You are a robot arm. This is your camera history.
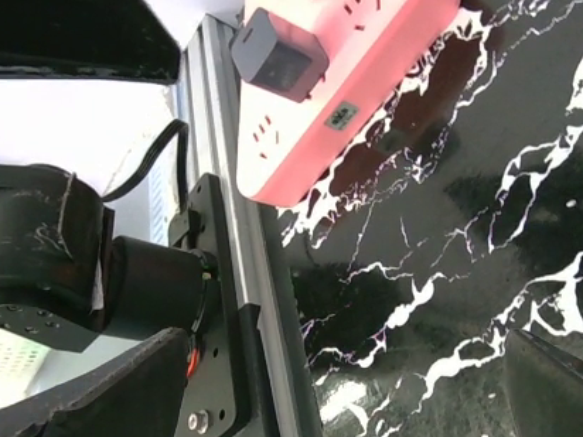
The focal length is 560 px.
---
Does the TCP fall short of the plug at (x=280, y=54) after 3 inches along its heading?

Yes

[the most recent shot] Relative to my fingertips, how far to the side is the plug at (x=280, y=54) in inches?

left: 1.1

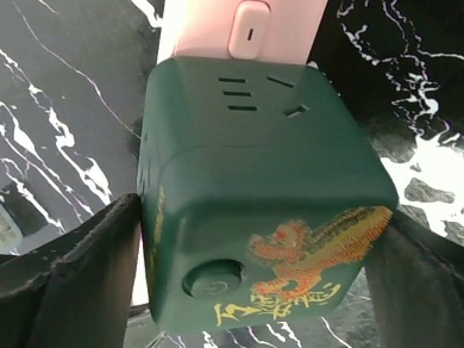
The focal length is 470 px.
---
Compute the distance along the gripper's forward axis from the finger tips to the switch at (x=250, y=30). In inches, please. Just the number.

1.0

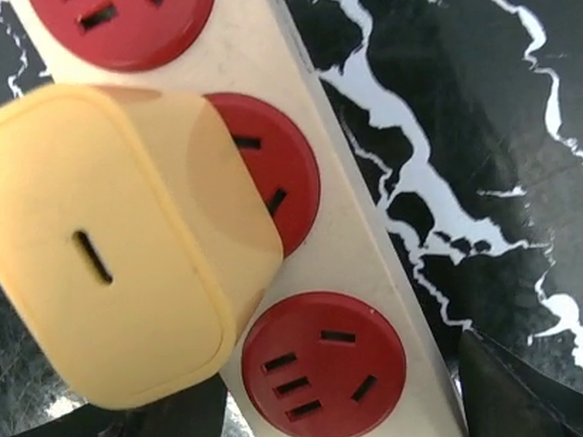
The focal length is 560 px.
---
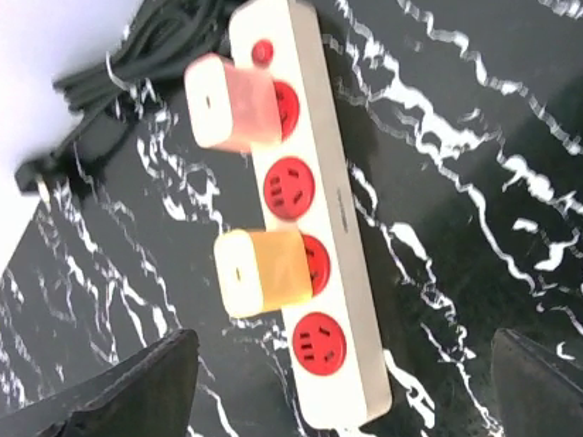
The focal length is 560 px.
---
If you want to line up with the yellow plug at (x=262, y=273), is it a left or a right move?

left

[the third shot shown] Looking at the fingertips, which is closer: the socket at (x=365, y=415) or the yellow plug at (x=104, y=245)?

socket

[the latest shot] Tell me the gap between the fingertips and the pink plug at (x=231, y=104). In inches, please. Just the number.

6.9

